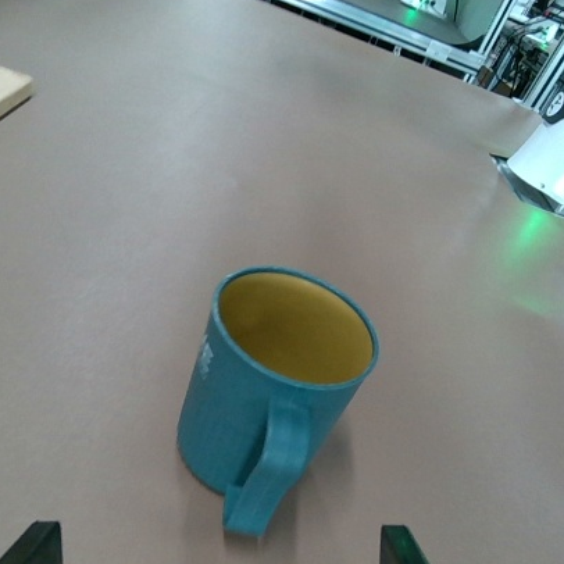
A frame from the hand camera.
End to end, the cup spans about 11.8 centimeters.
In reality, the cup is 6.9 centimeters wide.
